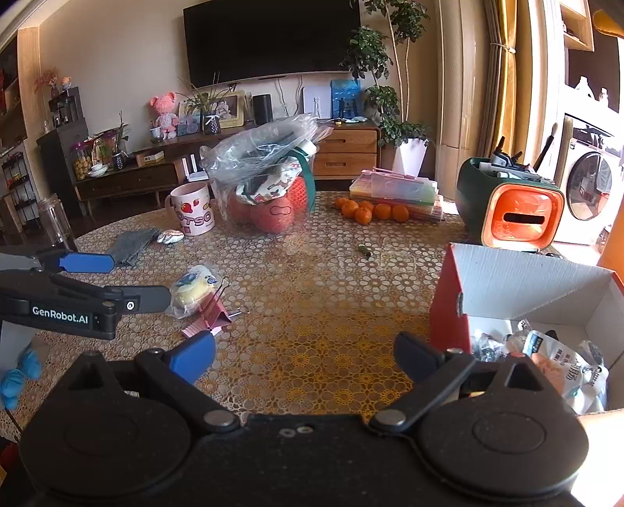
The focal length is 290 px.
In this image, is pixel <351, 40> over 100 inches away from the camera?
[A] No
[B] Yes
[A] No
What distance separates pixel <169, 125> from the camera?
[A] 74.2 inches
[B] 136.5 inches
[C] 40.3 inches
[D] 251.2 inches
[A] 74.2 inches
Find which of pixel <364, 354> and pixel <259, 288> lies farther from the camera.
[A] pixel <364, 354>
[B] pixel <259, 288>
[B] pixel <259, 288>
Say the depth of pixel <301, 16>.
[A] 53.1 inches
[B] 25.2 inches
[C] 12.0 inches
[A] 53.1 inches
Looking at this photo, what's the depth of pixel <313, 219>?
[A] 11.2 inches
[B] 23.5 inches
[B] 23.5 inches
